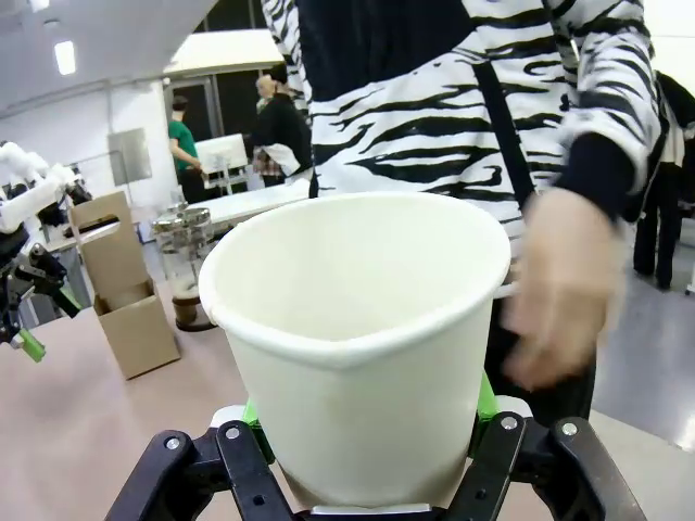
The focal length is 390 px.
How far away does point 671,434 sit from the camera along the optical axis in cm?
103.6

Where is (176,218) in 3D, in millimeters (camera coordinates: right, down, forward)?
(-230, -69, 498)

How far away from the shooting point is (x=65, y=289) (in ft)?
1.339

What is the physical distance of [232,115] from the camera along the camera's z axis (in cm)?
595.7

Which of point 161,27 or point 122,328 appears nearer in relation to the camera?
point 122,328

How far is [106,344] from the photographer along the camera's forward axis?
0.545 m

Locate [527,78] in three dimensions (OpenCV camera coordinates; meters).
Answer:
(0.162, -0.172, 0.303)

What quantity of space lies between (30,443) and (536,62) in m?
0.664

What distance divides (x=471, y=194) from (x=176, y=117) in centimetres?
426.5

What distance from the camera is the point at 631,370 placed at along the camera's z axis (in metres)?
1.470

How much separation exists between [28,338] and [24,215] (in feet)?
0.420

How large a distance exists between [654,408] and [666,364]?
36.5 cm

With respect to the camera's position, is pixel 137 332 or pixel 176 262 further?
pixel 176 262

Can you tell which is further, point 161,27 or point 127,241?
point 161,27

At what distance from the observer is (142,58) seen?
13.715 ft

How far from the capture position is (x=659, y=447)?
1003 mm

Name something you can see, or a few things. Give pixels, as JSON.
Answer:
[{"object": "cup", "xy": [364, 327]}]

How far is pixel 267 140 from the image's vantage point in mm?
2830
